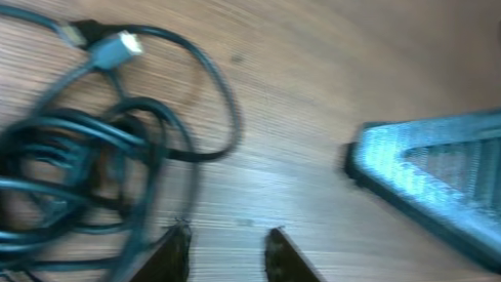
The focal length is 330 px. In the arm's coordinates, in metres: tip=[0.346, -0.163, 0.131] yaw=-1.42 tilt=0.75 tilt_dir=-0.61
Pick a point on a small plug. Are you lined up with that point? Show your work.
Small plug: pixel (116, 48)
Spot straight below the gripper: (112, 187)
Error right in the picture ≈ -0.006 m
Error up in the picture ≈ 0.084 m
Picture right, in the arm's axes = (cos(yaw), sin(yaw)) = (cos(-1.42), sin(-1.42)) = (0.150, -0.989)
Picture up, in the arm's axes = (-sin(yaw), cos(yaw)) = (0.989, 0.150)
Move = error right × picture right + error up × picture up = -0.006 × (0.150, -0.989) + 0.084 × (0.989, 0.150) = (0.082, 0.019) m
New position = tip + move = (0.346, -0.163) + (0.082, 0.019) = (0.428, -0.144) m
Distance to move = √(0.082² + 0.019²) = 0.084 m
Lined up (within 0.02 m)? 0.084 ≥ 0.02, so no
